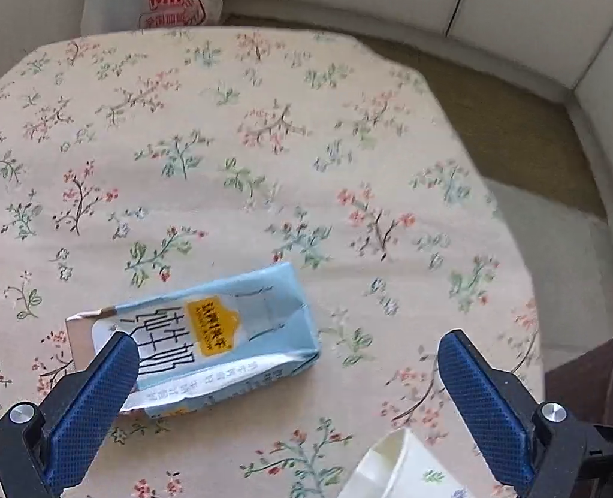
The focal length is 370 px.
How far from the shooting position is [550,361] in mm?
490

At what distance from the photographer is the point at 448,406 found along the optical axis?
0.634 ft

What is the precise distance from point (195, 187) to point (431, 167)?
0.589ft

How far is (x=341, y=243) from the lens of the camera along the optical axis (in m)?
0.23

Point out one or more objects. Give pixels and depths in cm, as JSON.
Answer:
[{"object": "flattened milk carton", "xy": [207, 346], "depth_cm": 17.1}, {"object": "floral tabletop", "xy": [231, 154], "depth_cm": 25.7}]

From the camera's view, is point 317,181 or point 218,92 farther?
point 218,92

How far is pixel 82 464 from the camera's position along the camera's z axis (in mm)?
65

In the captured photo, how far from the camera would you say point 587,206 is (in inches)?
26.24

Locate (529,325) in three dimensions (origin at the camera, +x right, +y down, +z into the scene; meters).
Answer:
(0.159, 0.056, 0.225)

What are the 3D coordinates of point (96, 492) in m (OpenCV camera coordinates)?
(-0.111, 0.134, 0.144)

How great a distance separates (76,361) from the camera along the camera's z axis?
147 mm

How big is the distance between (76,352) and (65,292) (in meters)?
0.06

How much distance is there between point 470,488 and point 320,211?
202 mm

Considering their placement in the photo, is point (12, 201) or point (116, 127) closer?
point (12, 201)

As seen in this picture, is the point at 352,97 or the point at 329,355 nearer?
the point at 329,355

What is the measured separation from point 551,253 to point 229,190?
0.62 meters

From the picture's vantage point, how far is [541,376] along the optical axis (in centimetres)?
20.8

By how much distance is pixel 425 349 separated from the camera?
0.21 meters
